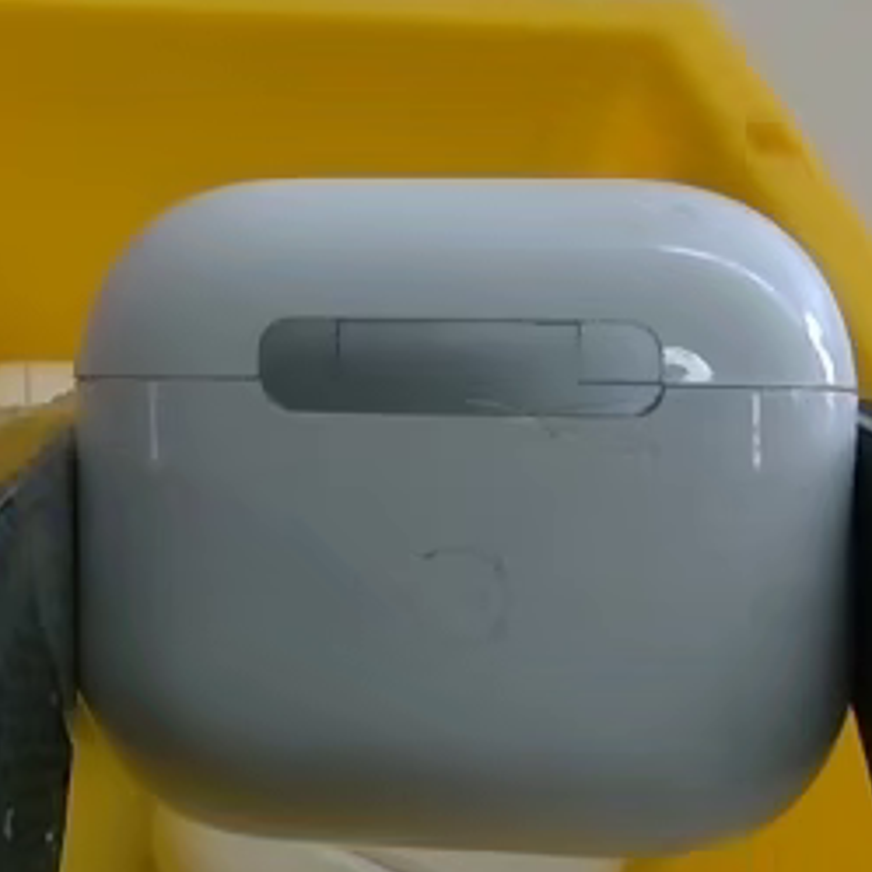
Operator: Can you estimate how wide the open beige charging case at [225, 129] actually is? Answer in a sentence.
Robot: I can't see the open beige charging case here.
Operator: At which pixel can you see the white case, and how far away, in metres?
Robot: [460, 516], 0.085 m
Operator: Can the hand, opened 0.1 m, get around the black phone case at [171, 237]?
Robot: I can't tell, because I don't see any black phone case.
